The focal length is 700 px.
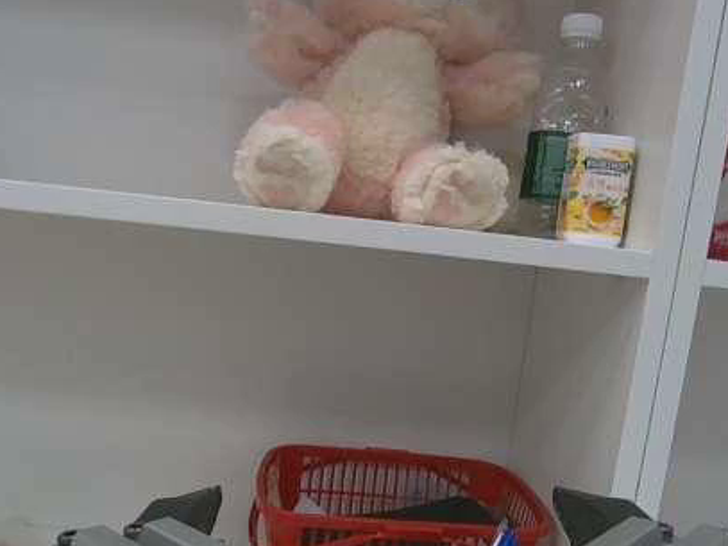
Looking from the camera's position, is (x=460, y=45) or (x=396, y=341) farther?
(x=396, y=341)

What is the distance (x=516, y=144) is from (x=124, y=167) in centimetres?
36.8

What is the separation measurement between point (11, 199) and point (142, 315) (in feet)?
0.878

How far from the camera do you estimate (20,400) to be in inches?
27.18

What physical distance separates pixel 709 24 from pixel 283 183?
29.6 cm

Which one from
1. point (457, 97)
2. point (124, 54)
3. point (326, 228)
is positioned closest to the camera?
point (326, 228)

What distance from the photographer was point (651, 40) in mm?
528

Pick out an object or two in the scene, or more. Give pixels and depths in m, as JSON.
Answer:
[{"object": "red basket", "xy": [381, 493], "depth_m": 0.708}]

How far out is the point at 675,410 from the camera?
48.9 cm

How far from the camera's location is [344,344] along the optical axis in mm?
713

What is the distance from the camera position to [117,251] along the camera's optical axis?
688 mm

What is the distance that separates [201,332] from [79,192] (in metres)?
0.278

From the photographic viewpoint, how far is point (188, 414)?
705mm

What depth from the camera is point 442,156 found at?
1.615ft

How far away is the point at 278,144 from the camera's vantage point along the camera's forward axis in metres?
0.469

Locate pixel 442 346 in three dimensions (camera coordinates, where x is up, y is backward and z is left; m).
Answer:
(-0.076, -0.721, -0.081)

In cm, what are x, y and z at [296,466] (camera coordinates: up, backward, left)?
(-19.6, -69.3, 6.9)

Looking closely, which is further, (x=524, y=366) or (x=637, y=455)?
(x=524, y=366)
